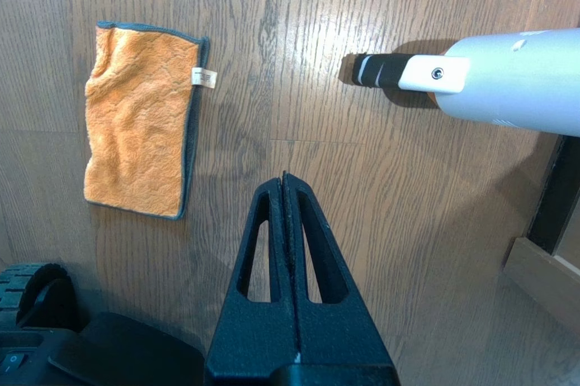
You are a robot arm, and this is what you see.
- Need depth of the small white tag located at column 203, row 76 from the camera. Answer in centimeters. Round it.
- 43 centimeters
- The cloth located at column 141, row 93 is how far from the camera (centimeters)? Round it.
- 44 centimeters
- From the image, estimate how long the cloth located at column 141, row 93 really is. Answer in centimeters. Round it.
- 24 centimeters
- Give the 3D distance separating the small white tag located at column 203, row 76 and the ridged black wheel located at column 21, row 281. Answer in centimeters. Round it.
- 35 centimeters
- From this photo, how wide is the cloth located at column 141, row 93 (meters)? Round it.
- 0.14 meters
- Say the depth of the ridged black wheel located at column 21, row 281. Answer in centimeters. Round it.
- 46 centimeters
